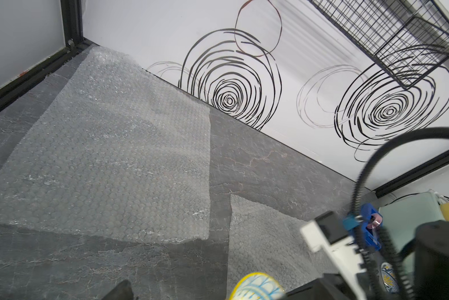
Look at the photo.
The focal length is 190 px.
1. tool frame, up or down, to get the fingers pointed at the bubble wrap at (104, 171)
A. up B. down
B
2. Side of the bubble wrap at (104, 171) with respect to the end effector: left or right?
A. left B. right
A
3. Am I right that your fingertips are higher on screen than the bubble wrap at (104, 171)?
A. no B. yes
A
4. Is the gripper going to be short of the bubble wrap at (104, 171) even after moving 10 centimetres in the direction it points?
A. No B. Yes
B
